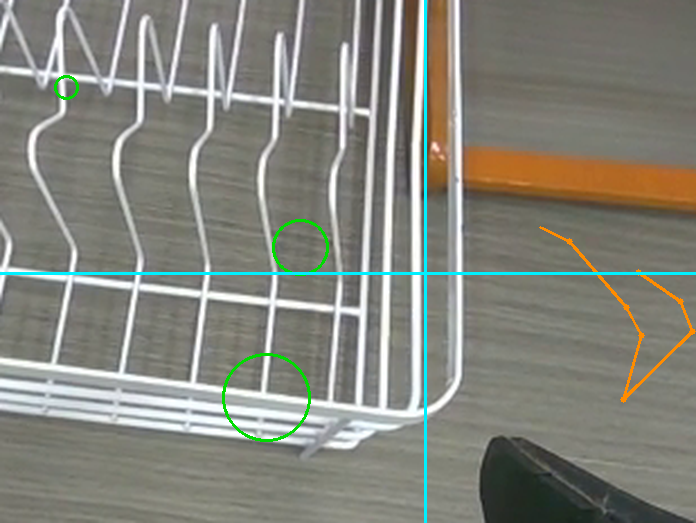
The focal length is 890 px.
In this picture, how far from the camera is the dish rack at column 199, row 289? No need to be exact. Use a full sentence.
The dish rack at column 199, row 289 appears at a camera distance of 16 in.
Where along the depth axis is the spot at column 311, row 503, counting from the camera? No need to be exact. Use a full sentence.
The spot at column 311, row 503 appears at a camera distance of 15 in.
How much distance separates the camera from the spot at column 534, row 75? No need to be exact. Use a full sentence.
The spot at column 534, row 75 lies at roughly 20 in from the camera.
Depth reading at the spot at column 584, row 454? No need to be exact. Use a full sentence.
The estimated depth of the spot at column 584, row 454 from the camera is 16 in.
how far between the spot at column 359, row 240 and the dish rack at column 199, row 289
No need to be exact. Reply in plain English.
Straight-line distance, the spot at column 359, row 240 to the dish rack at column 199, row 289: 3 in.
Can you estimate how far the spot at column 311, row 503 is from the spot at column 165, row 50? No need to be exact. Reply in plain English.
Straight-line distance, the spot at column 165, row 50 to the spot at column 311, row 503: 10 in.
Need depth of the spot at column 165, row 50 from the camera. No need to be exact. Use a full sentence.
The z-distance from the camera to the spot at column 165, row 50 is 19 in.
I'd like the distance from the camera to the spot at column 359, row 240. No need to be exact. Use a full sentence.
The distance between the lens and the spot at column 359, row 240 is 17 in.
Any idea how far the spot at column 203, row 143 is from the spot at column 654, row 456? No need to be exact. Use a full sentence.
Going straight from the spot at column 203, row 143 to the spot at column 654, row 456 covers 10 in.
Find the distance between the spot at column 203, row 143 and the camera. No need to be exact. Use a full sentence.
The distance from the camera to the spot at column 203, row 143 is 18 in.
